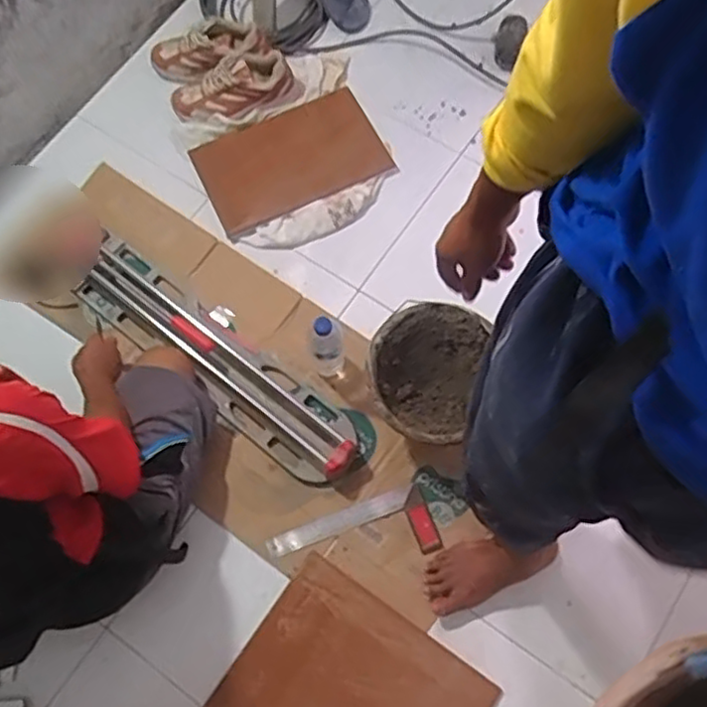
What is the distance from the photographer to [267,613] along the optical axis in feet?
3.961

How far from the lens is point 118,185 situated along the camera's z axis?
1.529 metres

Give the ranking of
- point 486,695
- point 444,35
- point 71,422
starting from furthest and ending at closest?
point 444,35, point 486,695, point 71,422

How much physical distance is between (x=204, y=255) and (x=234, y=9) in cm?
64.9

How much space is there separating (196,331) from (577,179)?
0.966 metres

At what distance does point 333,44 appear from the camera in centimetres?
160.5

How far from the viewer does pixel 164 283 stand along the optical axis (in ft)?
4.589

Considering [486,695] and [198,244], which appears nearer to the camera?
[486,695]

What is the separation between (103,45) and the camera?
60.70 inches

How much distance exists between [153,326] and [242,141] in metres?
0.472

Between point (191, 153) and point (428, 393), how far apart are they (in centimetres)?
76.2

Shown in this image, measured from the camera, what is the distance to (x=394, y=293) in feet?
4.758

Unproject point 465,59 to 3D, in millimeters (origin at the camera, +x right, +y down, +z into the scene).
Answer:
(258, -683, 1597)

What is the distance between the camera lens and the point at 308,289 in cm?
142.0

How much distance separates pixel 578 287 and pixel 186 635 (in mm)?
999

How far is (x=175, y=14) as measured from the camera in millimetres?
1632

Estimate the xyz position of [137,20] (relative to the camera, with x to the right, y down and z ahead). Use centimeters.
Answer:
(-51.4, -79.2, 161.2)

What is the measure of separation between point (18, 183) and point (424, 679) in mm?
1284

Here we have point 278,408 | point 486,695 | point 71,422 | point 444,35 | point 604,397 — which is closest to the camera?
point 604,397

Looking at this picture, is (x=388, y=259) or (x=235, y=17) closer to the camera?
(x=388, y=259)

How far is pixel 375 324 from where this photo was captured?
1.419 m

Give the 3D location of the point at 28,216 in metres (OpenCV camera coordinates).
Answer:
(-0.696, -0.292, 1.442)

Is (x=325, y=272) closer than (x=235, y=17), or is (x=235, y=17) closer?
(x=325, y=272)
